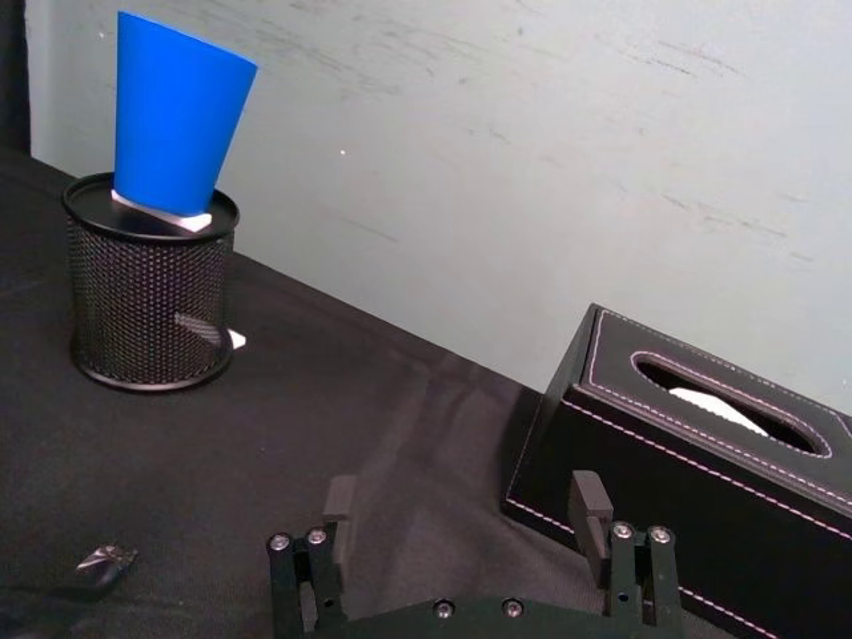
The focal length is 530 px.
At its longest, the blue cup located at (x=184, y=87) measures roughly 0.08 meters.
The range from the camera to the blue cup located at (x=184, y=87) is 0.23 meters.
